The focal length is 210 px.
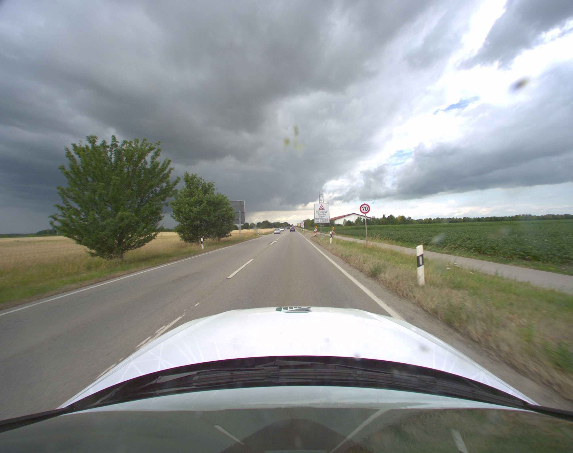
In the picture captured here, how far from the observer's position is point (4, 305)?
475 centimetres

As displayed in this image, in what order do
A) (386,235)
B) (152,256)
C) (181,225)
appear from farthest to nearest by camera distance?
(386,235)
(181,225)
(152,256)

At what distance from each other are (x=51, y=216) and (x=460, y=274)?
14.6 m

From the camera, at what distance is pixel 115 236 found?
10.5 m

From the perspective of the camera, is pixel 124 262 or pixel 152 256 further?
pixel 152 256

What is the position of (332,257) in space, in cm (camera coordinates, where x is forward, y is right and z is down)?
(1023, 198, 153)

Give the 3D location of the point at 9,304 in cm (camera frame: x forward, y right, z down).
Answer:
(483, -633, 176)

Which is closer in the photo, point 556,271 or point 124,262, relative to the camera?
point 556,271

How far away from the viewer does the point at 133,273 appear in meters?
8.21

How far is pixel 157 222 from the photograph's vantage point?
509 inches

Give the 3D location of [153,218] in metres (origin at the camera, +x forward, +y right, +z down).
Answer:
(12.36, -7.86, -0.36)

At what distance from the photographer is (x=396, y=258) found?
8.03 m

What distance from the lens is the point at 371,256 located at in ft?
28.8

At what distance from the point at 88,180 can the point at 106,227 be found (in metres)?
2.50

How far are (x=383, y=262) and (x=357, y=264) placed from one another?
1492 millimetres

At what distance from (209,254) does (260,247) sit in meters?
4.23

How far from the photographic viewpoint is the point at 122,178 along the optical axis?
10580 millimetres

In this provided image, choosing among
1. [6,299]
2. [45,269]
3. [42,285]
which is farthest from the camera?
[45,269]

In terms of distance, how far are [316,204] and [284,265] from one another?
2029cm

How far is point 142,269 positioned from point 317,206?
21753 mm

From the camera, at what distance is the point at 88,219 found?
9.51 meters

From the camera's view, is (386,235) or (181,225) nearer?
(181,225)

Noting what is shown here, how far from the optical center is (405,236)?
61.7 feet
